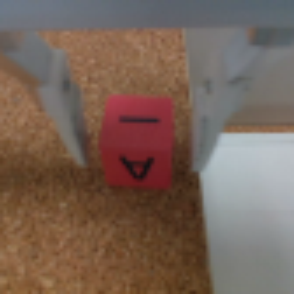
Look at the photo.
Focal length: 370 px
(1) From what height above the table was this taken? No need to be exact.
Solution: Approximately 17 cm
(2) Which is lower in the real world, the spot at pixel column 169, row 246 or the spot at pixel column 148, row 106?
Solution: The spot at pixel column 169, row 246
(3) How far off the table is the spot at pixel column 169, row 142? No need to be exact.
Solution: Approximately 3 cm
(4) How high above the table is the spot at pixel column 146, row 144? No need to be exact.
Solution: Approximately 4 cm
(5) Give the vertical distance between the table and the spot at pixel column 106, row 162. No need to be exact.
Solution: Approximately 2 cm
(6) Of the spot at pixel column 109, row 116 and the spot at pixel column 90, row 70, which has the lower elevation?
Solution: The spot at pixel column 90, row 70
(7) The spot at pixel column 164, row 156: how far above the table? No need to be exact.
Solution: Approximately 3 cm
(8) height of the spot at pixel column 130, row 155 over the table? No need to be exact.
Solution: Approximately 3 cm
